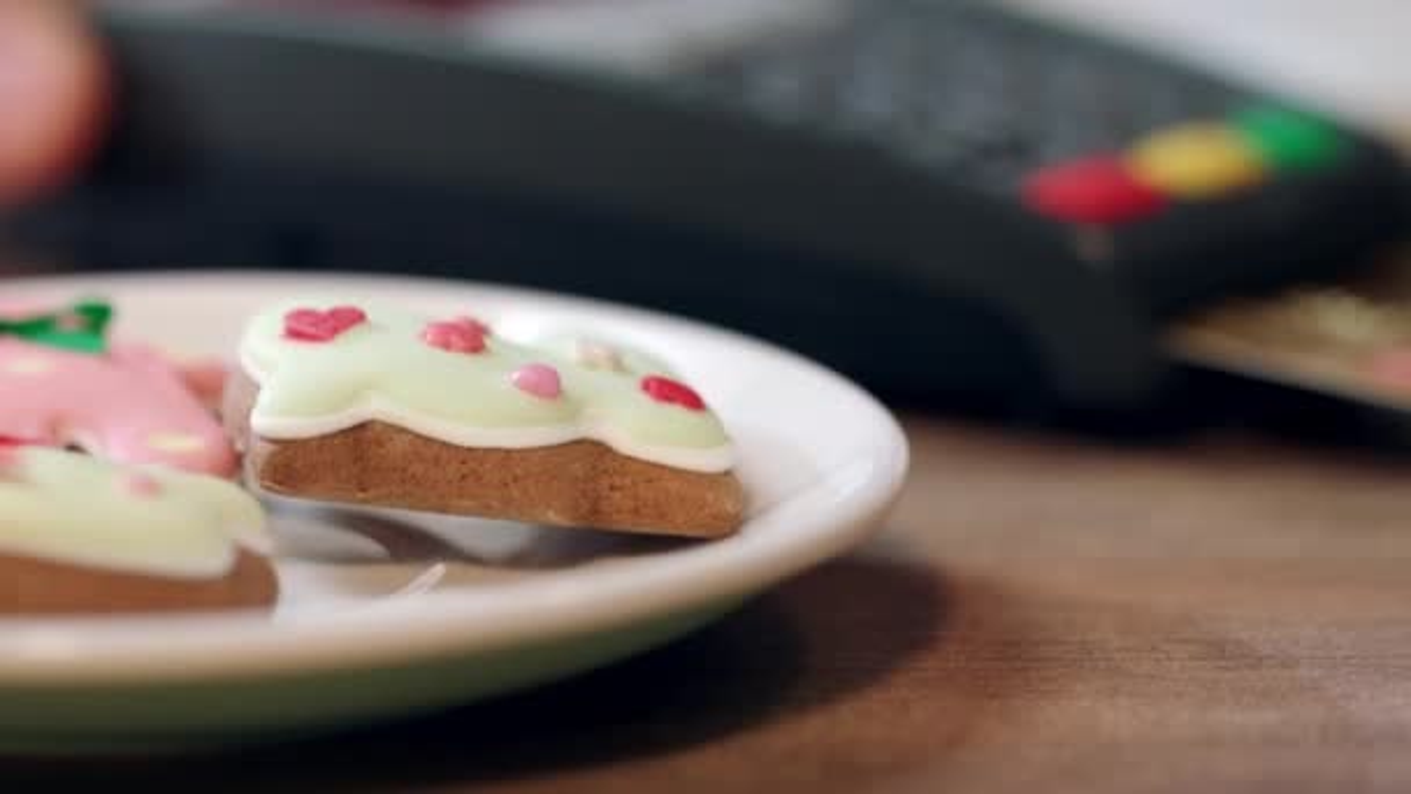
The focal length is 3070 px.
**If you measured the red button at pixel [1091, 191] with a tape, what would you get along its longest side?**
0.8 inches

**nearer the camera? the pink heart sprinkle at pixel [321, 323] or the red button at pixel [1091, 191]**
the pink heart sprinkle

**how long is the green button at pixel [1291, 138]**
0.7 inches

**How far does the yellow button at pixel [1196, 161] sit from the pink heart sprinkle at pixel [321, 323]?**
6.3 inches

